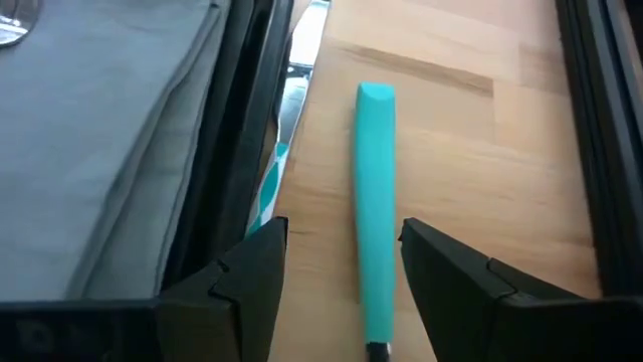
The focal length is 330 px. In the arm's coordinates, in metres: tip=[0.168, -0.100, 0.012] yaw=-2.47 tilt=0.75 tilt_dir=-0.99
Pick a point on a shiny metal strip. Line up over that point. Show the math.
Shiny metal strip: at (301, 50)
Where the gripper would land: (337, 251)
Error right in the picture: about -0.018 m
Error up in the picture: about 0.103 m
Picture right, in the arm's axes = (cos(yaw), sin(yaw)) = (cos(-2.47), sin(-2.47)) = (-0.783, -0.622)
Picture up, in the arm's axes = (-sin(yaw), cos(yaw)) = (0.622, -0.783)
Move = error right * picture right + error up * picture up = -0.018 * (-0.783, -0.622) + 0.103 * (0.622, -0.783) = (0.078, -0.069) m
Goal = tip + move = (0.168, -0.100) + (0.078, -0.069) = (0.246, -0.169) m
Distance to move = sqrt(0.078^2 + (-0.069)^2) = 0.104 m
Lined up before moving (within 0.02 m)? 0.104 >= 0.02, so no
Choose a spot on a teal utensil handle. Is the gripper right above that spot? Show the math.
Teal utensil handle: at (373, 201)
Where the gripper would land: (337, 251)
Error right in the picture: about 0.014 m
Error up in the picture: about 0.019 m
Picture right, in the arm's axes = (cos(yaw), sin(yaw)) = (cos(-2.47), sin(-2.47)) = (-0.783, -0.622)
Picture up, in the arm's axes = (-sin(yaw), cos(yaw)) = (0.622, -0.783)
Move = error right * picture right + error up * picture up = 0.014 * (-0.783, -0.622) + 0.019 * (0.622, -0.783) = (0.001, -0.024) m
Goal = tip + move = (0.168, -0.100) + (0.001, -0.024) = (0.169, -0.124) m
Distance to move = sqrt(0.001^2 + (-0.024)^2) = 0.024 m
Lined up (within 0.02 m)? 0.024 >= 0.02, so no
